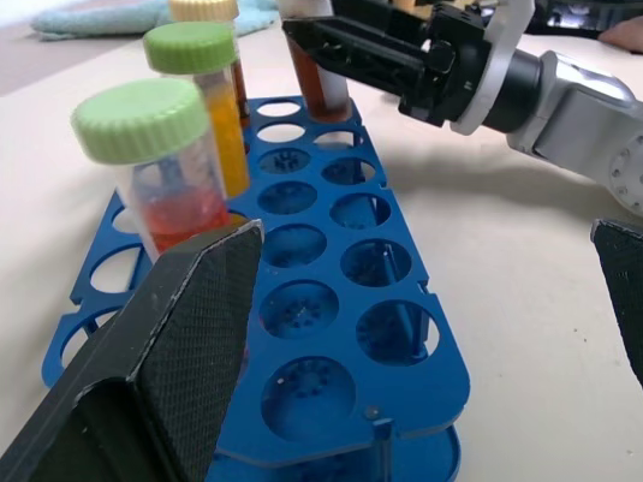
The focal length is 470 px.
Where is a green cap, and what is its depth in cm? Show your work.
Pixel: (137, 122)
Edges: (81, 141), (202, 101)
Span in the image = √((202 - 81)² + (141 - 101)²) = 127 px
True span ≈ 3.6 cm
Distance = focal length · true span / span in the image = 470 · 3.6 / 127 = 13.3 cm
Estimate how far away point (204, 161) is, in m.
0.155
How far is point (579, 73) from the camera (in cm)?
26.4
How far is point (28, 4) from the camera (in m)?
0.645
